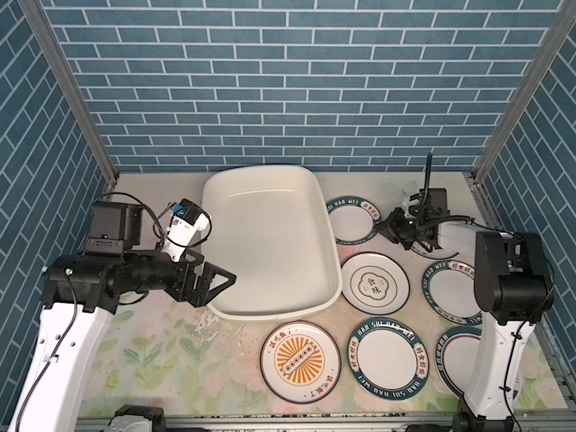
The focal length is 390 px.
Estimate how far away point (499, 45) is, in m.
0.949
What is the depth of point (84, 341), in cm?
42.4
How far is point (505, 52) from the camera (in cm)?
96.3
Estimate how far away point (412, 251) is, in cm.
103.3
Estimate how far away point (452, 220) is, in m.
0.758
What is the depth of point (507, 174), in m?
1.138
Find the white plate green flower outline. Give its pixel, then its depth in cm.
(373, 282), 98.8 cm
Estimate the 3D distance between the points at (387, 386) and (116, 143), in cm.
100.1
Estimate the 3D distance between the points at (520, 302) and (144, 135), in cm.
103.1
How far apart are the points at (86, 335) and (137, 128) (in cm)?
83.2
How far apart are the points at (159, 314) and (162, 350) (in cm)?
9.1
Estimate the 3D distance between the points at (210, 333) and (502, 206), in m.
0.923
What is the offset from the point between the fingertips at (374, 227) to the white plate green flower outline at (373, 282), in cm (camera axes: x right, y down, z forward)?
-2.4, 13.8, -8.3
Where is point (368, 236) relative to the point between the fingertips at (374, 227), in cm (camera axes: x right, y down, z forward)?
-2.4, 2.6, -2.2
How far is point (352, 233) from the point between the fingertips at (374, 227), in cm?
6.3
